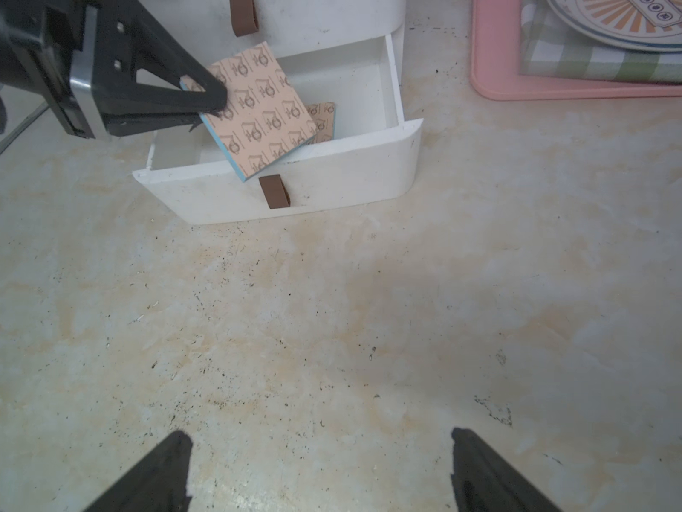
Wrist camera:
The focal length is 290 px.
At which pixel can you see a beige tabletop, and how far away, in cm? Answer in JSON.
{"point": [318, 310], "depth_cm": 27}
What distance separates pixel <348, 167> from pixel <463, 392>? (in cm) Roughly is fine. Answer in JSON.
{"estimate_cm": 20}
